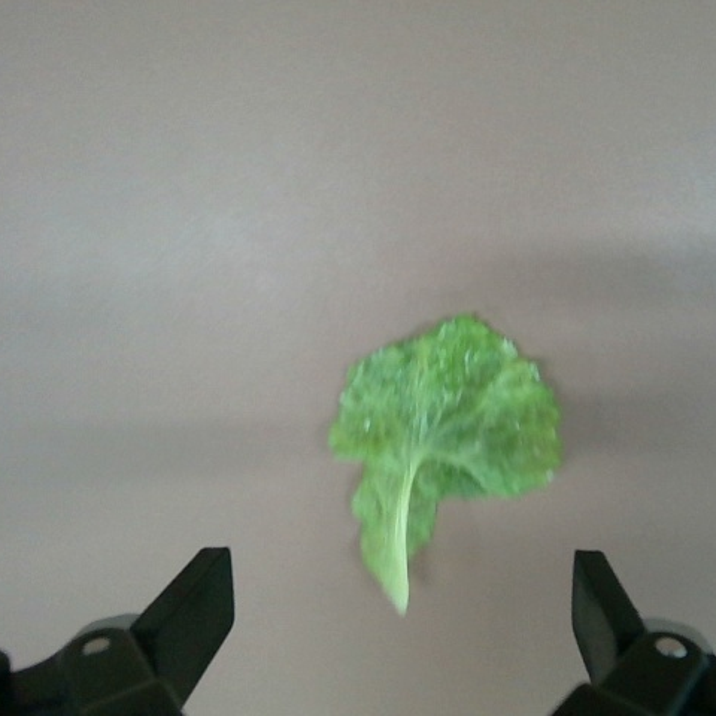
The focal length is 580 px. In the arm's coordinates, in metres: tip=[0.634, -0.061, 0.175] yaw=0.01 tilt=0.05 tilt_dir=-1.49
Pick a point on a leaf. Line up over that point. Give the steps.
Leaf: at (445, 416)
Spot straight below the gripper: (419, 431)
Offset right in the picture: about 0.015 m
Offset up in the picture: about 0.008 m
Picture right, in the arm's axes = (cos(yaw), sin(yaw)) = (cos(0.01), sin(0.01)) = (1.000, 0.010)
Picture up, in the arm's axes = (-sin(yaw), cos(yaw)) = (-0.010, 1.000)
Move = offset right * picture right + offset up * picture up = 0.015 * (1.000, 0.010) + 0.008 * (-0.010, 1.000) = (0.015, 0.008) m
Target = tip + move = (0.634, -0.061) + (0.015, 0.008) = (0.649, -0.053) m
Distance to move = sqrt(0.015^2 + 0.008^2) = 0.017 m
Lined up before moving (within 0.02 m)? 0.017 < 0.02, so yes
